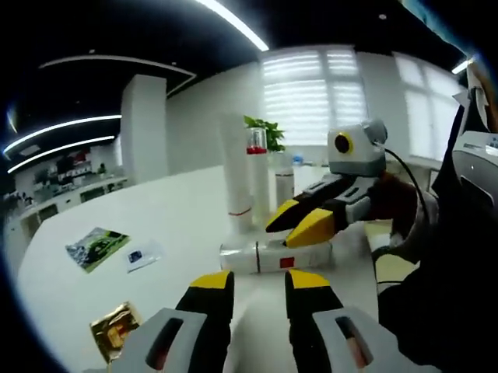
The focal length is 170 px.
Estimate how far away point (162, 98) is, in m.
2.271
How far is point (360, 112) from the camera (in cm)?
181.1
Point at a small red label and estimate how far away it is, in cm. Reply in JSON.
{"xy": [285, 262], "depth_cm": 16.5}
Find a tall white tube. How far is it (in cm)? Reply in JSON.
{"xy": [232, 128], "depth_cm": 22.0}
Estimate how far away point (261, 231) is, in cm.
26.9
